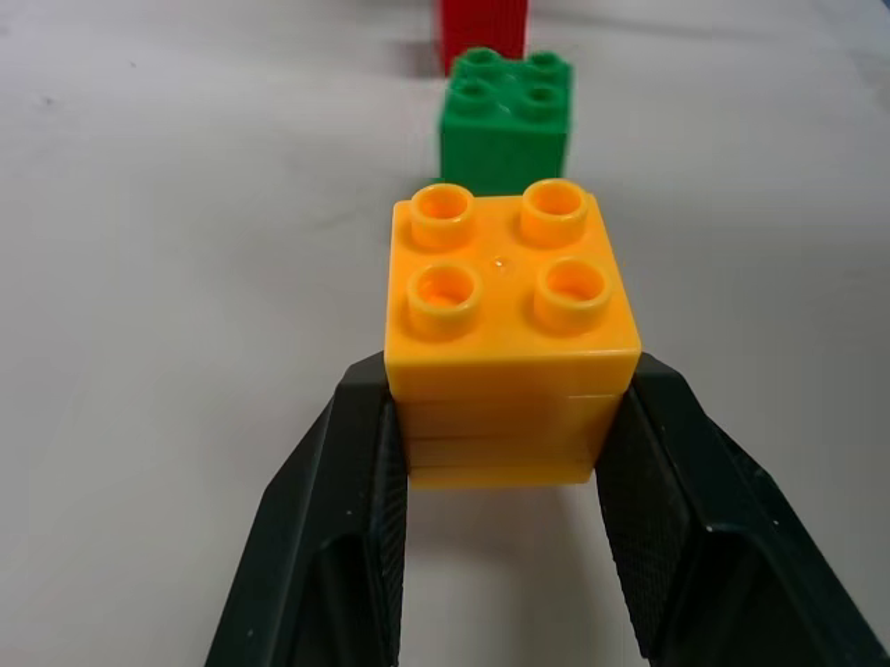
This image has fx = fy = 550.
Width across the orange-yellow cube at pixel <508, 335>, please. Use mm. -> approximately 33 mm
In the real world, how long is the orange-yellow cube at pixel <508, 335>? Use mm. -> approximately 49 mm
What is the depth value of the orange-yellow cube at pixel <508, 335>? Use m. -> approximately 0.073 m
